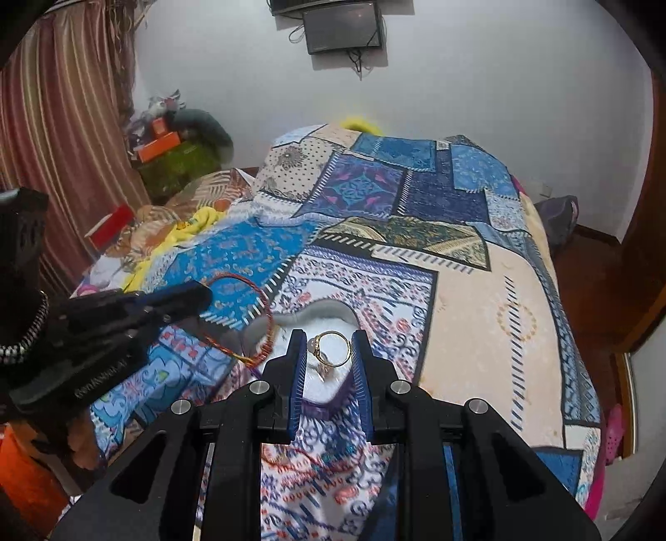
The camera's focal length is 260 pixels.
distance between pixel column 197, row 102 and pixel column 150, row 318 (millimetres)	1997
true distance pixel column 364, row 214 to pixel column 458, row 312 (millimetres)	296
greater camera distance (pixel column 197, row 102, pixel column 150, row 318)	pixel column 197, row 102
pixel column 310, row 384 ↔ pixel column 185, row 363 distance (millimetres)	140
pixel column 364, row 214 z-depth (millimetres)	488
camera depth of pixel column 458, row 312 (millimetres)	247
